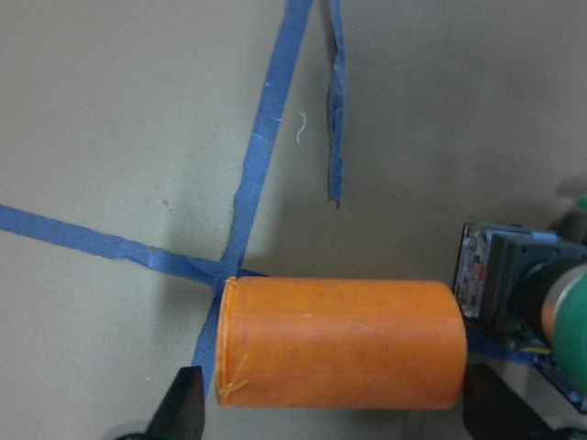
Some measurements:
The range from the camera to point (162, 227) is 173 millimeters.
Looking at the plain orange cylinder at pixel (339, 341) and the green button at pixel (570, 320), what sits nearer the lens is the green button.
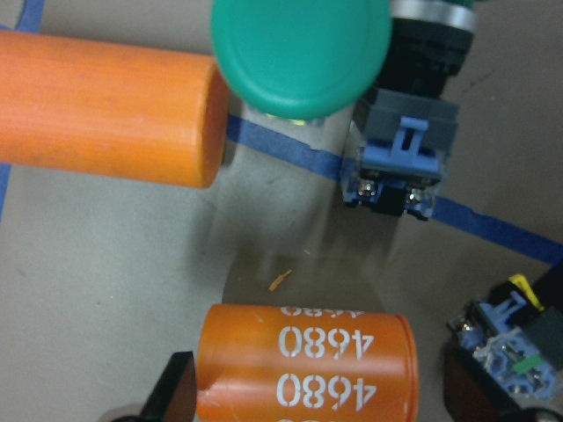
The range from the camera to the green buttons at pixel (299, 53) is 85 millimeters.
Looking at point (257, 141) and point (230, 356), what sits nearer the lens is point (230, 356).
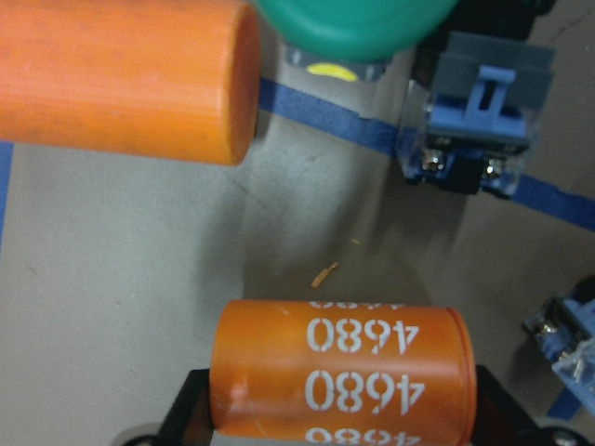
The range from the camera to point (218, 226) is 163 millimeters.
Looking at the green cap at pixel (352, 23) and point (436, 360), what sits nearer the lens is the green cap at pixel (352, 23).
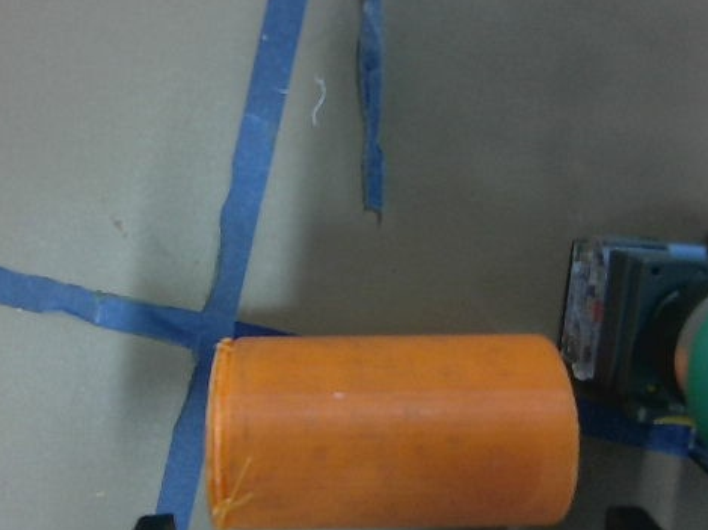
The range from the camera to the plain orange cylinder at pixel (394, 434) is 151 millimeters.
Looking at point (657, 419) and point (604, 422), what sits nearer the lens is point (657, 419).
